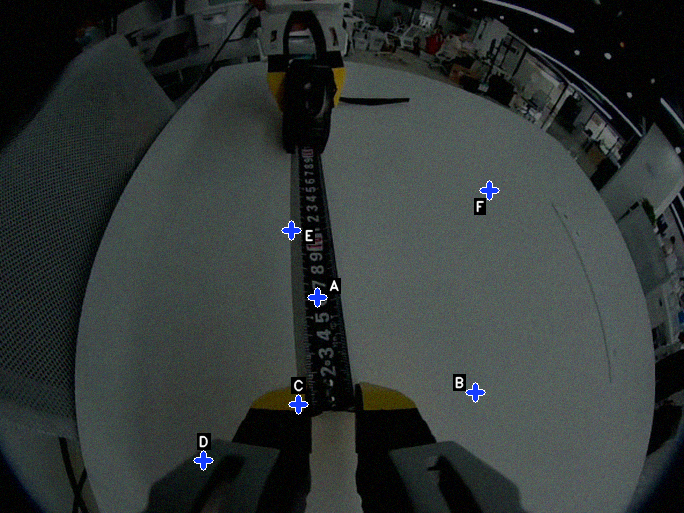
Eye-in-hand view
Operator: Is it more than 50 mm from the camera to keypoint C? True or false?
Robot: True
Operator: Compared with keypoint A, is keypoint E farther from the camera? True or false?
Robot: True
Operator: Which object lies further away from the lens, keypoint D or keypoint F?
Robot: keypoint F
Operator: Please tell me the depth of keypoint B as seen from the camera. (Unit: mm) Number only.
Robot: 130
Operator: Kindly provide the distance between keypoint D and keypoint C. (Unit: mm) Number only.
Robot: 45
